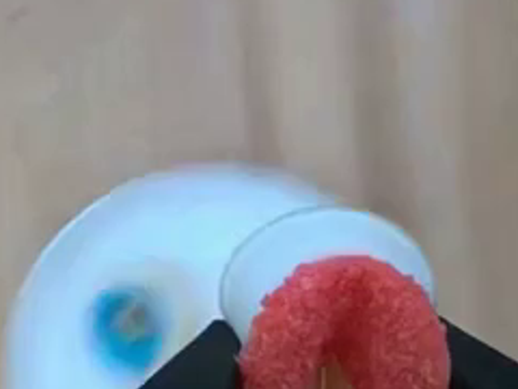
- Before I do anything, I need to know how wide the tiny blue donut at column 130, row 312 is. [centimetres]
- I'd put it at 3 cm.
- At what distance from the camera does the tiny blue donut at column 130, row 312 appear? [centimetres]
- Around 32 cm.
